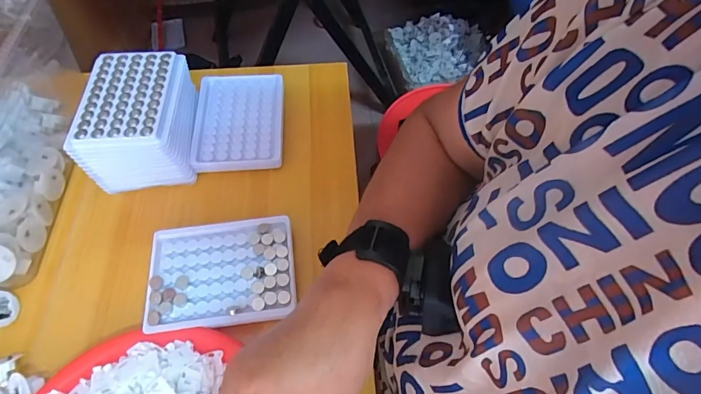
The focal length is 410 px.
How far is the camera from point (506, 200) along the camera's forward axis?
0.219m

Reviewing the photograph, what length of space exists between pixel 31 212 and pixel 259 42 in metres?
1.120

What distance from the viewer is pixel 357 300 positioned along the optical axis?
0.251 metres

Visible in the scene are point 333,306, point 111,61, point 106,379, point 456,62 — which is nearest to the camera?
point 333,306

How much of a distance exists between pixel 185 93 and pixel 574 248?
0.417 meters

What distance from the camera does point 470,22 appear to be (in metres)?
1.184

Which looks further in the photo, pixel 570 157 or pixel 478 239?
pixel 478 239

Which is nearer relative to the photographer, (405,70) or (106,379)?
(106,379)

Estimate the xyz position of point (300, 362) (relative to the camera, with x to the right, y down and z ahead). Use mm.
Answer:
(-27, 89, 219)

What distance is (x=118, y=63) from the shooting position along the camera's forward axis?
433mm

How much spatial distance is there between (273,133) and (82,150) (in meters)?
0.186

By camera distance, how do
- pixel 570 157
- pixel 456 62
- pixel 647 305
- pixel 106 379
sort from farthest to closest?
pixel 456 62, pixel 106 379, pixel 570 157, pixel 647 305

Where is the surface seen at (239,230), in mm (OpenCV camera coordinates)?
(-108, 32, 399)

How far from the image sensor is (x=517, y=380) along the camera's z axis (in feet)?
0.664

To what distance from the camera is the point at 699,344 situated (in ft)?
0.504

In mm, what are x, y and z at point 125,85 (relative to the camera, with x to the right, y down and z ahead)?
(-231, -114, 420)

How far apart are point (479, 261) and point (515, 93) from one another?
0.107 meters

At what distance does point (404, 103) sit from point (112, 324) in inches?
21.31

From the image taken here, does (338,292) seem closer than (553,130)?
No

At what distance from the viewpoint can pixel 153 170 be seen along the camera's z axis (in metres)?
0.422

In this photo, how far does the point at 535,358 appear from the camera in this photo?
0.644 feet

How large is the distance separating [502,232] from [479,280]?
2.9 centimetres

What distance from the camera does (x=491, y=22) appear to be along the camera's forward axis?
1192 mm
